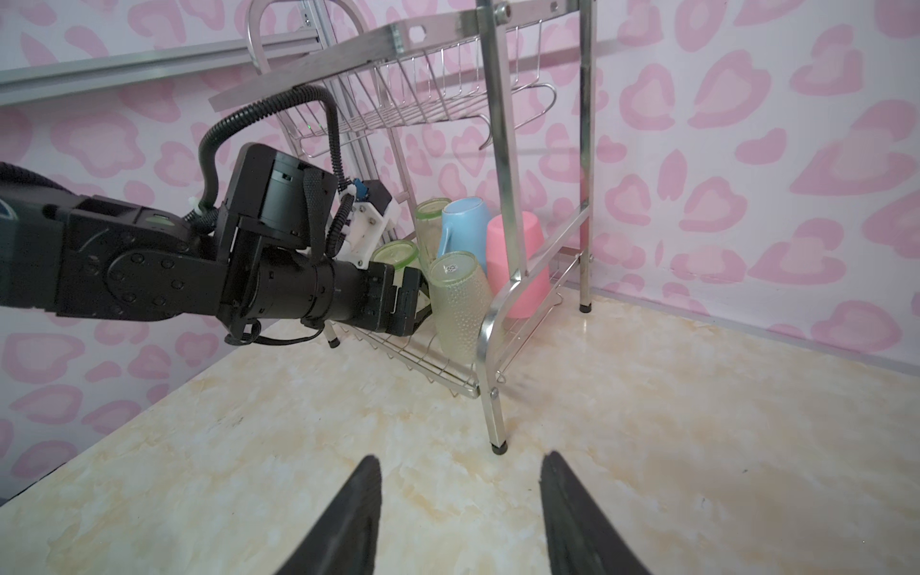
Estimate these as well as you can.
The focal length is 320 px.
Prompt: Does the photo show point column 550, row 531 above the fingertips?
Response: No.

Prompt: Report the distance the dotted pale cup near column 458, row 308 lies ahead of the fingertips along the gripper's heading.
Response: 0.216 m.

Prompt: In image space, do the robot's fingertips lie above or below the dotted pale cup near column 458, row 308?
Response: Below.

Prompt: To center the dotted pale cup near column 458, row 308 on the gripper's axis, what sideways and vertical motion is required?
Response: Right by 0.004 m, then down by 0.073 m.

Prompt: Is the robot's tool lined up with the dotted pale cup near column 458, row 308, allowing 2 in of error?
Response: No.

